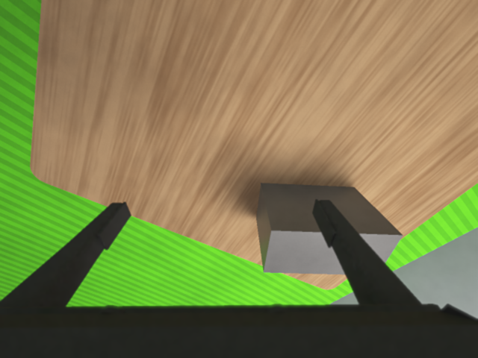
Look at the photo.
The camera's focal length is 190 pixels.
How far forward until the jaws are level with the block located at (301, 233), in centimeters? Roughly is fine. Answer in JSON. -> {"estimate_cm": 4}
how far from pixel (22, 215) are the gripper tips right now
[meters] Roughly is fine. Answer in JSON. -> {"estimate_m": 0.29}
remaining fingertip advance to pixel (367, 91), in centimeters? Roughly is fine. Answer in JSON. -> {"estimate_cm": 12}
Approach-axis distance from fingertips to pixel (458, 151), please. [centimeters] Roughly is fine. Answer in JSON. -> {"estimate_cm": 11}
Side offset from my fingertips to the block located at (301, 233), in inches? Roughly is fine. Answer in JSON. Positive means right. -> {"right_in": 2}
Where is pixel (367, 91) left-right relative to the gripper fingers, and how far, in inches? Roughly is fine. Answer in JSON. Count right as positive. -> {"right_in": 5}
